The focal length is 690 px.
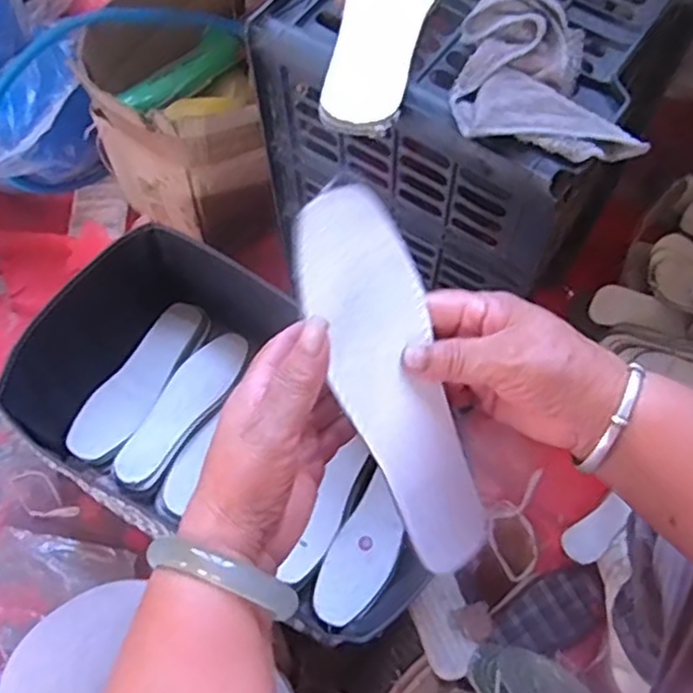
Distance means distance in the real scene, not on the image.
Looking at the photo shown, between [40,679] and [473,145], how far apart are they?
16.04 inches

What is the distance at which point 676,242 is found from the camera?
91.1cm

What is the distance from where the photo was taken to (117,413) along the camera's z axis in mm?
883

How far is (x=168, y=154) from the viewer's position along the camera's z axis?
801 millimetres

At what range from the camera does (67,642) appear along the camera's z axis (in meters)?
0.340

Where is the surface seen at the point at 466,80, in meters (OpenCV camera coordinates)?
(0.084, -0.188, 0.487)

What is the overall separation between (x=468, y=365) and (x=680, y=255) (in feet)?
2.227

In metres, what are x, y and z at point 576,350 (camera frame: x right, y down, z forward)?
(0.117, 0.002, 0.352)

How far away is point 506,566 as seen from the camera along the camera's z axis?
2.614 ft

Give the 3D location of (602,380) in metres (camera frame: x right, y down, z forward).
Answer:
(0.128, 0.017, 0.347)

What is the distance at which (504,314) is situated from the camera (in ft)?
1.202

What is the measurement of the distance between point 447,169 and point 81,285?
1.556 ft

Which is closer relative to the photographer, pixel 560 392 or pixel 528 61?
pixel 560 392

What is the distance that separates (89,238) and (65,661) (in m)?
0.749

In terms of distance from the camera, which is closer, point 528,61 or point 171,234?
point 528,61

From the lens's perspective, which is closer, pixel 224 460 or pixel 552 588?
pixel 224 460

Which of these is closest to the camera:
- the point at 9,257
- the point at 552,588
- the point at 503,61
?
the point at 503,61

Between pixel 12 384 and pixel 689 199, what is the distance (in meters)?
0.895

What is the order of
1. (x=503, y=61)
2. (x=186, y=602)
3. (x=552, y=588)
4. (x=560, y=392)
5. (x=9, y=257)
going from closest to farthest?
(x=186, y=602) → (x=560, y=392) → (x=503, y=61) → (x=552, y=588) → (x=9, y=257)

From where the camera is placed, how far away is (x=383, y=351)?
0.365 meters

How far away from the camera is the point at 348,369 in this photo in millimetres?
355

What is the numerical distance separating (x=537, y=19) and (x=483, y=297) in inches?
9.13

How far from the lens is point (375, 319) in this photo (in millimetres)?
363
